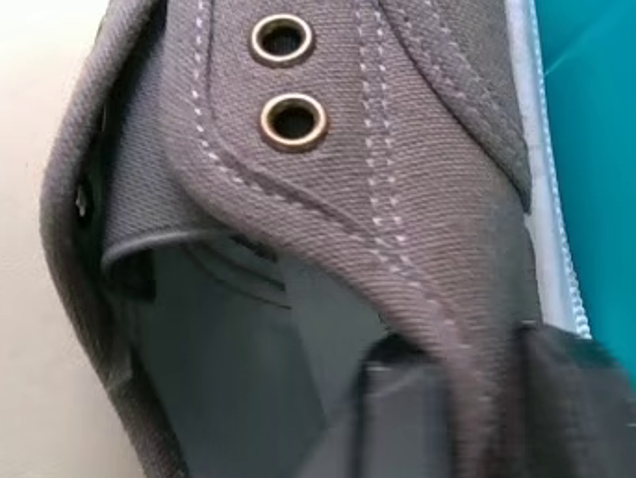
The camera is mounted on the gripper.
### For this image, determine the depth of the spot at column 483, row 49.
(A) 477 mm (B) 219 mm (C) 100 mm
C

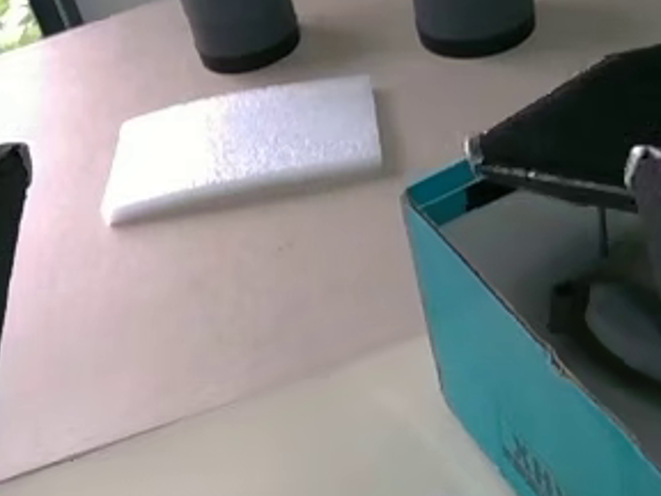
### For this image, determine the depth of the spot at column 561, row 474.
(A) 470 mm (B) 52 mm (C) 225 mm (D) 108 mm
C

